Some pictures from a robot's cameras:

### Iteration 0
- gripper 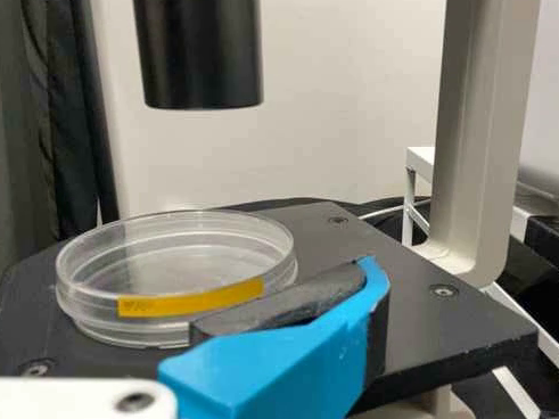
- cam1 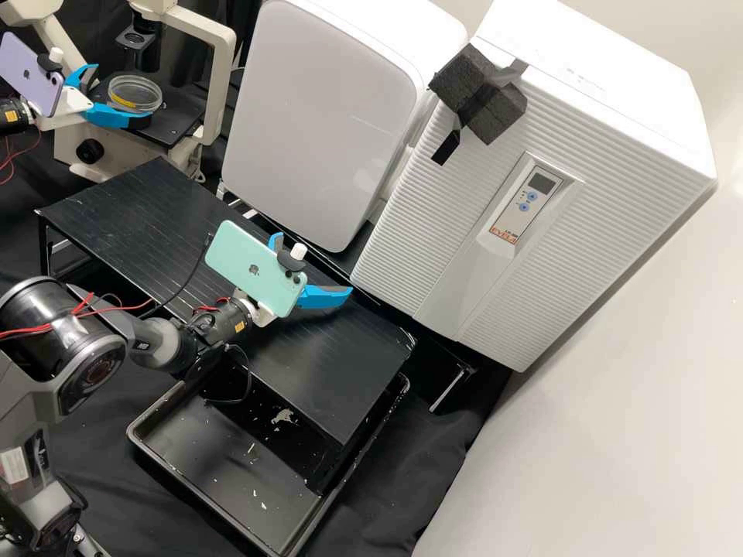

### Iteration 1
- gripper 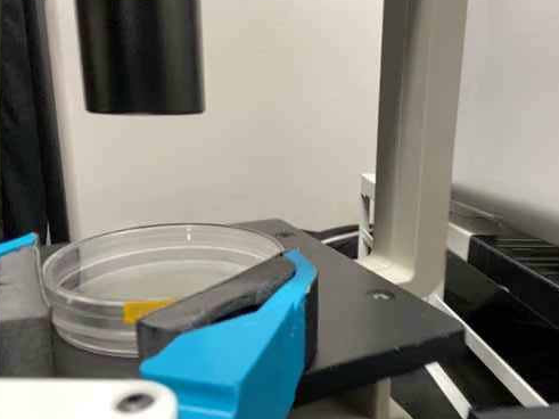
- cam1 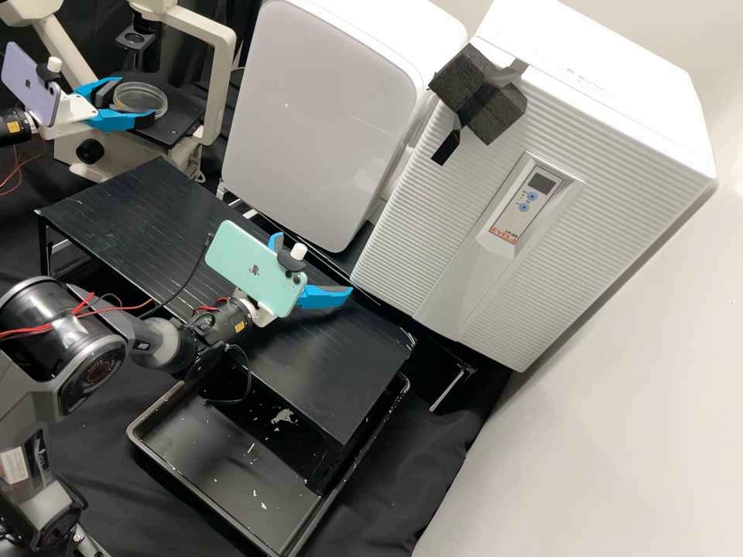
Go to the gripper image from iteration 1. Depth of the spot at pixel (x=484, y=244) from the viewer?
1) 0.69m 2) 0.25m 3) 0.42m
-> 3
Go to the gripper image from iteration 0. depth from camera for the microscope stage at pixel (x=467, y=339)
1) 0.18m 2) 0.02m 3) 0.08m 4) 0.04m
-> 1
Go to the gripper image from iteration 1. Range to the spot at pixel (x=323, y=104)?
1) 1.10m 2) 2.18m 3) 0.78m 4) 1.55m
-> 1
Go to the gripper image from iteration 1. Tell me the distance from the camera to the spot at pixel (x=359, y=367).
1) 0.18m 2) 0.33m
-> 1
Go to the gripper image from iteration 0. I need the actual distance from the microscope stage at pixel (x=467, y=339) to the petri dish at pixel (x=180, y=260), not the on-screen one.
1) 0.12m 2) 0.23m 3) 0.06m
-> 1
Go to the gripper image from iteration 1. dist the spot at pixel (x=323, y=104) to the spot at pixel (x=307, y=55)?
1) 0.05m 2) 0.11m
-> 2
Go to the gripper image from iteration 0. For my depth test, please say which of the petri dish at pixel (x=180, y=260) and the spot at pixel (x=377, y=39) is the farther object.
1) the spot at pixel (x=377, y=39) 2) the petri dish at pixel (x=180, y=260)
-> 1
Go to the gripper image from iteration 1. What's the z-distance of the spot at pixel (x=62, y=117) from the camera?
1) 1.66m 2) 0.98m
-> 2
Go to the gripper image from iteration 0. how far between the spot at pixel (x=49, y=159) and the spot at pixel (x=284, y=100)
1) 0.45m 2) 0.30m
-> 1
